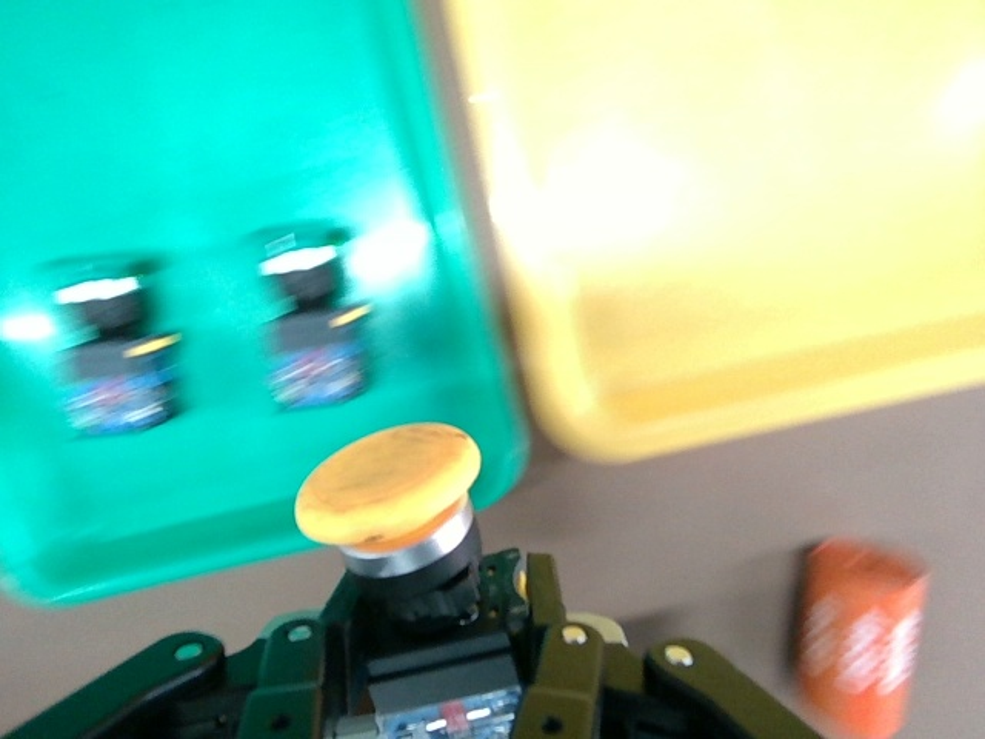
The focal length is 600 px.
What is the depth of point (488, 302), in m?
0.278
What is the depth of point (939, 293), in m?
0.283
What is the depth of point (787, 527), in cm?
30.0
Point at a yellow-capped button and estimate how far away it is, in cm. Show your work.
Location: (391, 485)
Endpoints: (304, 533), (477, 446)
Size in the image = √((477 − 304)² + (533 − 446)²) = 194 px
Real size ≈ 4.1 cm
Distance = focal length × real size / size in the image = 600 × 4.1 / 194 = 12.7 cm
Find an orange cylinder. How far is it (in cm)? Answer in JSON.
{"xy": [864, 591], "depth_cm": 27.4}
